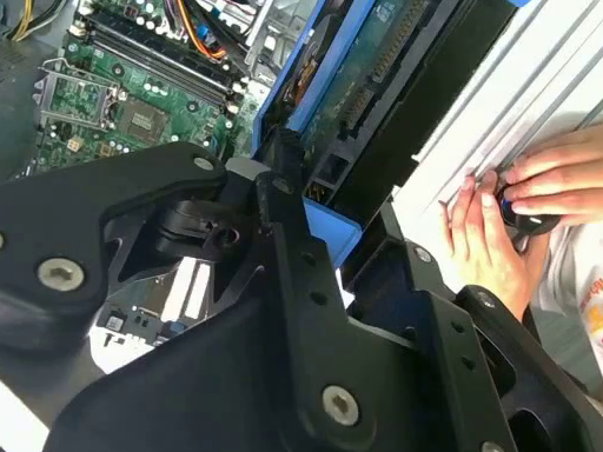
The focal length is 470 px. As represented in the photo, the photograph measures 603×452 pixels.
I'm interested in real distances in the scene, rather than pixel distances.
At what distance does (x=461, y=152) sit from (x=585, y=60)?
14.0 centimetres

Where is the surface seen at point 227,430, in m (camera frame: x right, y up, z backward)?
(-0.010, -0.027, -0.063)

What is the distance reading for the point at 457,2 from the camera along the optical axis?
100mm

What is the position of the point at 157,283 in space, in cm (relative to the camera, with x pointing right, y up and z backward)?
(-15.0, -5.9, -48.6)

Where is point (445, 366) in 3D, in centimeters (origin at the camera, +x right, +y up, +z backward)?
(2.5, -2.4, -8.1)

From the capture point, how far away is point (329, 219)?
0.12 m

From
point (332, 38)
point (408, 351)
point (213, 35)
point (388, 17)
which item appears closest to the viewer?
point (408, 351)

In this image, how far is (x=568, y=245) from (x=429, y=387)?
0.72 metres

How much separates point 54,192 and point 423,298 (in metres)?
0.07

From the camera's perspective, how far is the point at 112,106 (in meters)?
0.44

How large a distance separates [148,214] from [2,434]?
46 mm

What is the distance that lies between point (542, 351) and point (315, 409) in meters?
0.07

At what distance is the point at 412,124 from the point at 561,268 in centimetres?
71.7

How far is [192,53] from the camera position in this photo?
40.5 centimetres

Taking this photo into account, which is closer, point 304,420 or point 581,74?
point 304,420

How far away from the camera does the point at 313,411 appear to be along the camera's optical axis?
0.06 m

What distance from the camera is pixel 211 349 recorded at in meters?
0.07

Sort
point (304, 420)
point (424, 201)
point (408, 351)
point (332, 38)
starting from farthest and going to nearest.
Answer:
point (424, 201), point (332, 38), point (408, 351), point (304, 420)

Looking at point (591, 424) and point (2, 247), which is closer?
point (2, 247)

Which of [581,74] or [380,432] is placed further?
[581,74]

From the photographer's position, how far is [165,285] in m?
0.49

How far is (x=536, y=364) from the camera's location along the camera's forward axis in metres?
0.10

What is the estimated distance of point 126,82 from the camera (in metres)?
0.43
